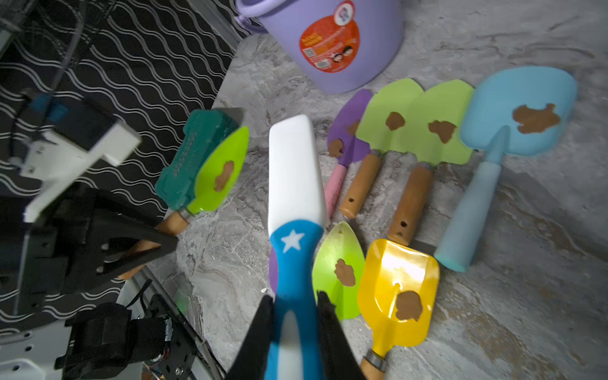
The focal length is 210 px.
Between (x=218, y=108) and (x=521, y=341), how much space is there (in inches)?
27.53

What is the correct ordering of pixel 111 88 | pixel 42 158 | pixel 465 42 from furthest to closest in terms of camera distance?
pixel 111 88 → pixel 465 42 → pixel 42 158

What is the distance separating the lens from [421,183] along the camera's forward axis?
0.226 meters

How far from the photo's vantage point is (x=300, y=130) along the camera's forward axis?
152 millimetres

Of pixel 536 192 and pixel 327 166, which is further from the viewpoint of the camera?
pixel 327 166

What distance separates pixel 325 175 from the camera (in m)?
0.328

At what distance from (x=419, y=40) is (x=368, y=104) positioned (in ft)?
0.394

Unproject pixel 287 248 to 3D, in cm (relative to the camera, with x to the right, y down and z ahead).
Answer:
(-0.4, 2.8, 10.3)

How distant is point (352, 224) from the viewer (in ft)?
0.911

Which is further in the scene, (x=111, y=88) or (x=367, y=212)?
(x=111, y=88)

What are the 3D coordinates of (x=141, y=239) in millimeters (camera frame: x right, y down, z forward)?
(-148, 48, 206)

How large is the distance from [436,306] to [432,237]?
6.1cm

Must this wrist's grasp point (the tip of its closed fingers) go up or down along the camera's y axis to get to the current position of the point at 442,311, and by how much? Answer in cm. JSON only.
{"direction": "down", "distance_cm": 5.9}

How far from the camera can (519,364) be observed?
0.164 m

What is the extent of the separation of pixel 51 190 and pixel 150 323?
342 mm

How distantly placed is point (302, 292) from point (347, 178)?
23.4 cm

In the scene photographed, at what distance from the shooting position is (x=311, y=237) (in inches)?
4.21

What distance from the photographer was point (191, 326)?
39.3 cm

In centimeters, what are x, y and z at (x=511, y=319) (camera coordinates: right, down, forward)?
(17.8, 10.2, 17.4)

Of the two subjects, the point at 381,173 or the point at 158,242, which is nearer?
the point at 158,242

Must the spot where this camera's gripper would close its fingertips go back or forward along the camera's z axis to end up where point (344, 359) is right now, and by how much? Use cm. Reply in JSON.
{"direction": "back", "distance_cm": 3.2}

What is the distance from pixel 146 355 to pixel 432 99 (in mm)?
576

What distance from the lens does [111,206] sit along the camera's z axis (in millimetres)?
211

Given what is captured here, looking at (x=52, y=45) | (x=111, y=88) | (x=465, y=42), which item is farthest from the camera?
(x=111, y=88)

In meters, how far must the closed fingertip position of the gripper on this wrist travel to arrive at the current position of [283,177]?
0.070

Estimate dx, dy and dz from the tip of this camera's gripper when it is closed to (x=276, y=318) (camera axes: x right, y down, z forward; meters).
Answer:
(-0.012, -0.004, -0.014)

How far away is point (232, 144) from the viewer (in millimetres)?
252
